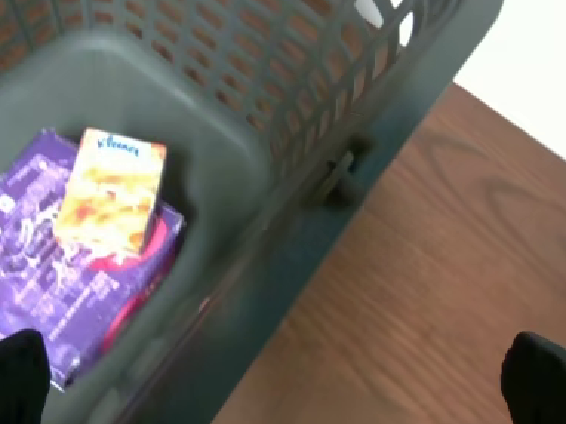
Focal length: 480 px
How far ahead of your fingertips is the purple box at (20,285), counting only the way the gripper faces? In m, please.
Around 0.162 m
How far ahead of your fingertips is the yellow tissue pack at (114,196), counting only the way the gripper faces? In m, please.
Around 0.196 m
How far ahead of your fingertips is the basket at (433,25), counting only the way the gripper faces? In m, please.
Around 0.140 m
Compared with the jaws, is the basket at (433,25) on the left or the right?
Right
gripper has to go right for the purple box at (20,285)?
No
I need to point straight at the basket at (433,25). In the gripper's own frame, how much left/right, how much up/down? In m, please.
Right 0.068 m, up 0.045 m
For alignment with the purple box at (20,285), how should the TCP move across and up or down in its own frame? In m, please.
Left 0.152 m, down 0.107 m
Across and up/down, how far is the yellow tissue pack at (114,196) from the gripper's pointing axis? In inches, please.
Left 3.9 in, down 2.5 in
